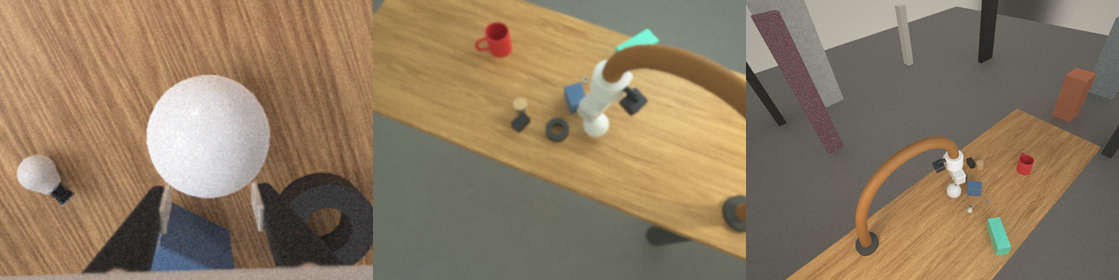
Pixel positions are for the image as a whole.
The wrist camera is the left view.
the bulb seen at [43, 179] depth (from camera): 23 cm
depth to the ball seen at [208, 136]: 17 cm
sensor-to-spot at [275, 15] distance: 21 cm
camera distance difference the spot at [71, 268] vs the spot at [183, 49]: 5 cm
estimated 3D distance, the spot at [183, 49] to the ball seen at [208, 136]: 8 cm
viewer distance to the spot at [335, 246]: 24 cm
